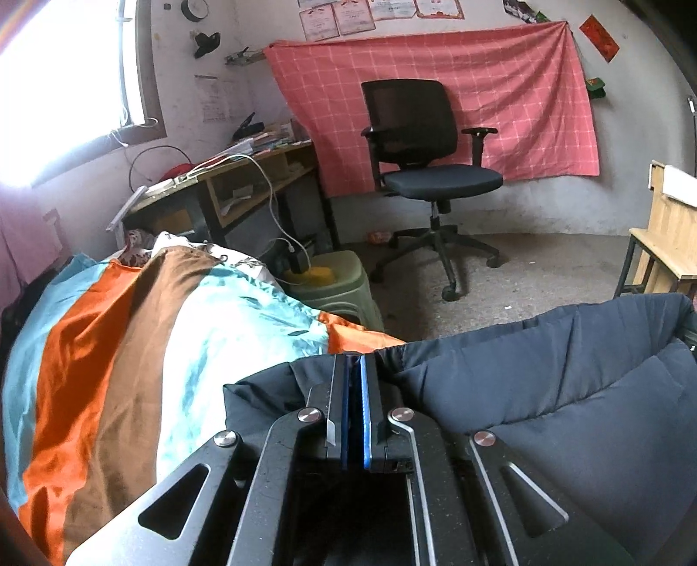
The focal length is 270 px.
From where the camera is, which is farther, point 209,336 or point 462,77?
point 462,77

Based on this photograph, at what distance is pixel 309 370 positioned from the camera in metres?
0.20

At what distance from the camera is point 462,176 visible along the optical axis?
95.7 cm

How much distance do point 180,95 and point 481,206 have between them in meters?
1.70

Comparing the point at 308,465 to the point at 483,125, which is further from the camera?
the point at 483,125

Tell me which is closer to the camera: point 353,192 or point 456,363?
point 456,363

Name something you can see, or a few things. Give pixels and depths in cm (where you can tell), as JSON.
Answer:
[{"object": "black office chair", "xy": [431, 173], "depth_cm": 102.3}, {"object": "dark navy padded jacket", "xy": [566, 392]}, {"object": "cluttered desk", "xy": [227, 183], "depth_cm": 63.4}, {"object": "green plastic stool", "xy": [339, 284], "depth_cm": 74.5}]

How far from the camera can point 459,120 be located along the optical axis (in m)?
1.14

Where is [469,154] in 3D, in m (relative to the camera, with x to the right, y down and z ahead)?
(0.624, -0.727, 1.165)

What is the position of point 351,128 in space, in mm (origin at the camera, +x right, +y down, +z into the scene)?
(6, -883, 1239)

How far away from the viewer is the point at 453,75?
99.1cm

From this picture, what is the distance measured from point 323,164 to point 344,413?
149.2 cm

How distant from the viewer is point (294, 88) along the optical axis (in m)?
1.11

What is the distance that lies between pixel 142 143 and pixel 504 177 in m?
1.75

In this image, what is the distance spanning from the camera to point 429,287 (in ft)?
3.92

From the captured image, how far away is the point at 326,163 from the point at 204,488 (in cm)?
152.2

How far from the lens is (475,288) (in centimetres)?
112.3

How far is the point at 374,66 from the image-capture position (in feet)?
3.36
